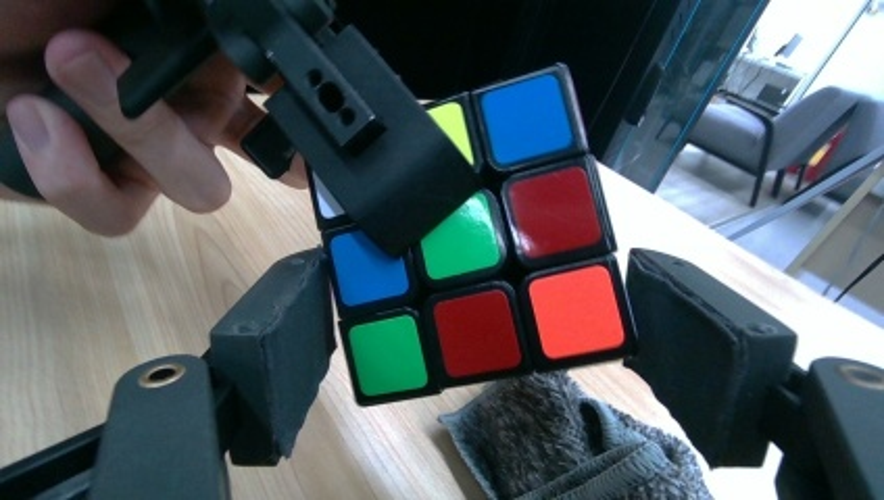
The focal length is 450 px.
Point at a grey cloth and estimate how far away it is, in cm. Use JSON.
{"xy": [547, 442], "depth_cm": 16.1}
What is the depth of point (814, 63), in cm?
348.4
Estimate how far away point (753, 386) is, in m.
0.065
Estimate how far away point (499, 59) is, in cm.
140.9
